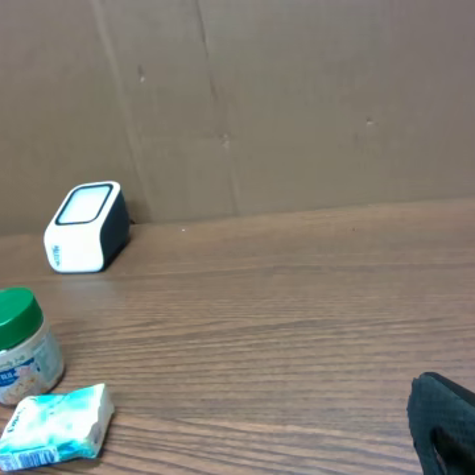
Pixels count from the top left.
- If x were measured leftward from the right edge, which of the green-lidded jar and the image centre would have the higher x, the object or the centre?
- The object.
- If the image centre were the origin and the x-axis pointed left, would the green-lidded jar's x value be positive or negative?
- Positive.
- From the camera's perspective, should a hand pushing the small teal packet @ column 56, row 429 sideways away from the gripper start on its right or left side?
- Right.
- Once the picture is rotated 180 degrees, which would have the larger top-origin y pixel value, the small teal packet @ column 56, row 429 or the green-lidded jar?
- The green-lidded jar.
